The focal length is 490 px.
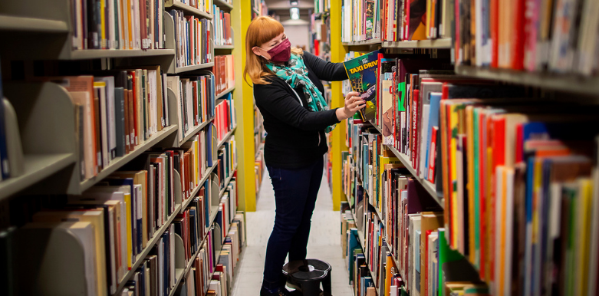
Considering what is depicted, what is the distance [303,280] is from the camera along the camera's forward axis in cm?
252

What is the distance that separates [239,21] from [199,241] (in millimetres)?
2434

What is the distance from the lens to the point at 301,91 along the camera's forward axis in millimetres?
2467

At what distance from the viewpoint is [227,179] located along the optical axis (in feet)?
12.4

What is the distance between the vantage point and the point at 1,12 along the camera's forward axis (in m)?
1.12

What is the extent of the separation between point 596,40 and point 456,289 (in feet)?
2.25

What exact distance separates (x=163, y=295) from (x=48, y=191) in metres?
0.90

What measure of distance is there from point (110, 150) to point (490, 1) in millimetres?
1046

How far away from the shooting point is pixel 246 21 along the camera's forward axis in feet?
15.1

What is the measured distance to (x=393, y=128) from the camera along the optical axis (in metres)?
1.92

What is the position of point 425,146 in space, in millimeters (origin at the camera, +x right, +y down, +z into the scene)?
(360, -5, 1411)

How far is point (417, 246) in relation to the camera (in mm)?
1507

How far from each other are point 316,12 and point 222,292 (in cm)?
441

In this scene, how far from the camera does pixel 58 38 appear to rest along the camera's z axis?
1120 mm

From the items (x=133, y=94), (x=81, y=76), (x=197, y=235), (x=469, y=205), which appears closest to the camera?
(x=469, y=205)

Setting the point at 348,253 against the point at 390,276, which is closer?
the point at 390,276

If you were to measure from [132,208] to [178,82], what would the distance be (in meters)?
0.78

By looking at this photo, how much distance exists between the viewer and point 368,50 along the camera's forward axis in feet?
10.8

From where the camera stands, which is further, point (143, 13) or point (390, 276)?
point (390, 276)

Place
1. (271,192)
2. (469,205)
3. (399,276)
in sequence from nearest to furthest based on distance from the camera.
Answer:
(469,205) < (399,276) < (271,192)

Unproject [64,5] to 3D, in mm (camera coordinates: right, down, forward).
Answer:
(-532, -322, 1111)

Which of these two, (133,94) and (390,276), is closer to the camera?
(133,94)

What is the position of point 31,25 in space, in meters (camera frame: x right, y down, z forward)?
(-0.53, -0.24, 0.96)
